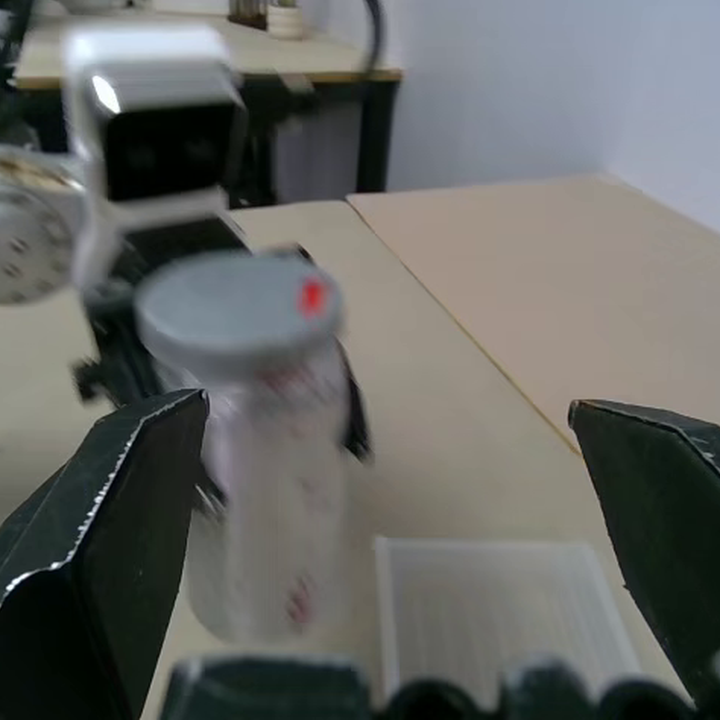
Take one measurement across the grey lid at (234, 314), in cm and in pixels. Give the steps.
Actual size ≈ 4.8 cm
Endpoints: (140, 333), (340, 293)
Size in the image = √((340 - 140)² + (333 - 293)²) = 204 px
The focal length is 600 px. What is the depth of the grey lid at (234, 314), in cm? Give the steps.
Distance = focal length × actual size / size in the image = 600 × 4.8 / 204 = 14.1 cm
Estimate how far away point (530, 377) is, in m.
0.448
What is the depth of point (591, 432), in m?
0.098
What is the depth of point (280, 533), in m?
0.157
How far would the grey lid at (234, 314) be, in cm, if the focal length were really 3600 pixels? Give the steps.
Distance = focal length × actual size / size in the image = 3600 × 4.8 / 204 = 84.7 cm
